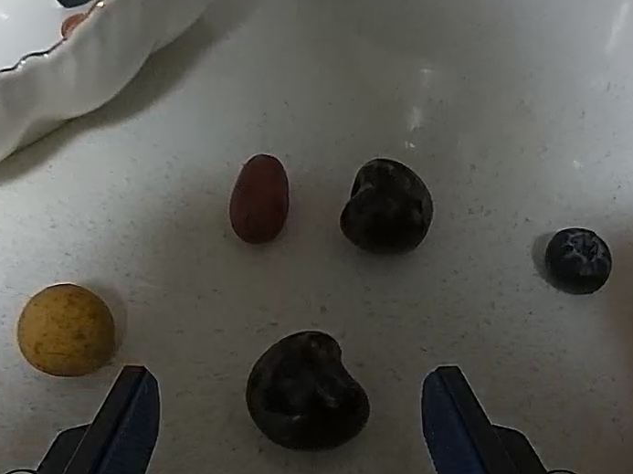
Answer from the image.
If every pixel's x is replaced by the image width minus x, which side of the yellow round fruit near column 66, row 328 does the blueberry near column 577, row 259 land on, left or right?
left
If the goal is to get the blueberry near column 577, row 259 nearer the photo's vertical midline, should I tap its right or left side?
right
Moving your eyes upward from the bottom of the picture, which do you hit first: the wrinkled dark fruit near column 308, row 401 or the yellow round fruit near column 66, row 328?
the wrinkled dark fruit
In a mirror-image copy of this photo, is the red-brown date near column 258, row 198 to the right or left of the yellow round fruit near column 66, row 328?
left
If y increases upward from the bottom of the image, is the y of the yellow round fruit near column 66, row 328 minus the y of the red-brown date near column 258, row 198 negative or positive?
negative
